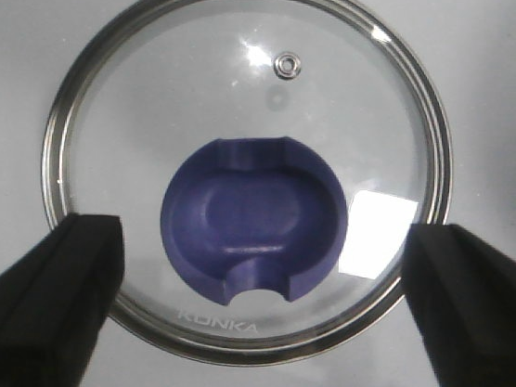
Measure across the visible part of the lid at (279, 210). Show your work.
Physical size ~ 17.7 cm
Endpoints: (139, 2), (361, 330)
Size in pixels = sqrt((361 - 139)**2 + (330 - 2)**2) = 396 px
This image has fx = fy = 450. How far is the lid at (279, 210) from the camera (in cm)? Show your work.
Distance from the camera = focal length * physical size / size in pixels = 450 * 17.7 / 396 = 20.1 cm
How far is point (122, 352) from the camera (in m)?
0.22
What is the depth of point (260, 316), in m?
0.22
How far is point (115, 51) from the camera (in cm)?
19.3
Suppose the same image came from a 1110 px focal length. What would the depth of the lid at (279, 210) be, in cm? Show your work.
Distance from the camera = focal length * physical size / size in pixels = 1110 * 17.7 / 396 = 49.6 cm
